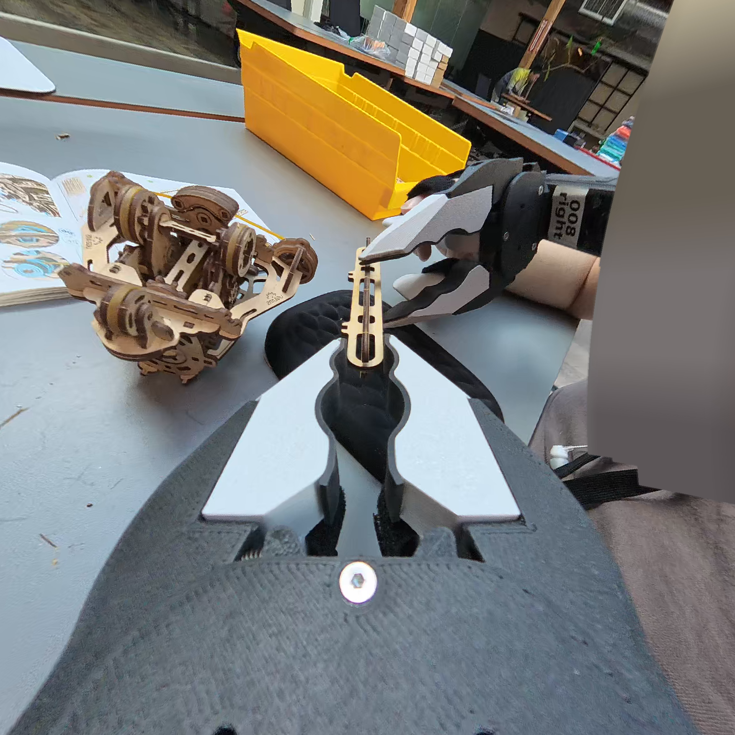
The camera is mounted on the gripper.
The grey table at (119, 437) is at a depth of 15.2cm.
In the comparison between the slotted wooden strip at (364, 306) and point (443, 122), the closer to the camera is the slotted wooden strip at (364, 306).
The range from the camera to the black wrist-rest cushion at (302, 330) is 21.7cm.
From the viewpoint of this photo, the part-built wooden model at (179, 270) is 15.7cm away.
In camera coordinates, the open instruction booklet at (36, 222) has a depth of 20.6cm.
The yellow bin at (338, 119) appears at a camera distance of 36.9cm.
